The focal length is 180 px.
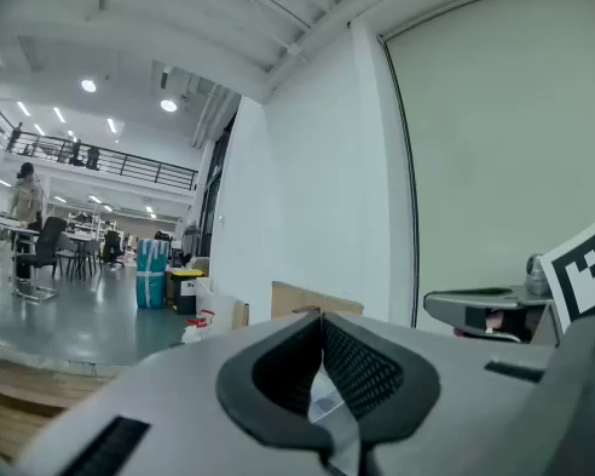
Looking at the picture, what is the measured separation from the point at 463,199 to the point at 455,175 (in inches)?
4.14

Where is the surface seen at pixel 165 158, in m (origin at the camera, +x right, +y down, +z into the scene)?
(-5.031, -2.864, 5.811)

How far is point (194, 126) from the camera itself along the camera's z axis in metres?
5.696

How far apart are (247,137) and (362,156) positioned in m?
1.868

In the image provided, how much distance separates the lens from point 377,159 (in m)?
0.584

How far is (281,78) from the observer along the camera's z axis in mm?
1456

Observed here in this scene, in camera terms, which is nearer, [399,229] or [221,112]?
[399,229]

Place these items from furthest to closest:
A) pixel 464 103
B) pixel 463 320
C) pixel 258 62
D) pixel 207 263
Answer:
pixel 207 263 > pixel 258 62 > pixel 464 103 > pixel 463 320

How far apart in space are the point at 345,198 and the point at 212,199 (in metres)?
4.712

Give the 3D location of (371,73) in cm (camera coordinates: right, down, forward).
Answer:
(32.9, -77.7, 62.1)

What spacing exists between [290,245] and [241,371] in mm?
934

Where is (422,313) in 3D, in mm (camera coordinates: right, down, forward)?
(462, 294, 571)

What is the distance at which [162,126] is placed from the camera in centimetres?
528.5

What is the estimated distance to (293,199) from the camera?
103.2 cm

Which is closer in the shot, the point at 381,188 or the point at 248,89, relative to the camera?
the point at 381,188

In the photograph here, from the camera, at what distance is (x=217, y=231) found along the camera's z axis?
2427mm

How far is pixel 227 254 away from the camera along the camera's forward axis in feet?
6.245

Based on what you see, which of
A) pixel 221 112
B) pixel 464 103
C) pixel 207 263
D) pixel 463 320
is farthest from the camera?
pixel 221 112

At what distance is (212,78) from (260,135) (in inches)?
29.99

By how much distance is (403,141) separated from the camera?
69.1cm

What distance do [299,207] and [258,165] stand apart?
85.2cm

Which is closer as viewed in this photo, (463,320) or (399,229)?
(463,320)

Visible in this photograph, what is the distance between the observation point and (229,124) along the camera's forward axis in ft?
17.044
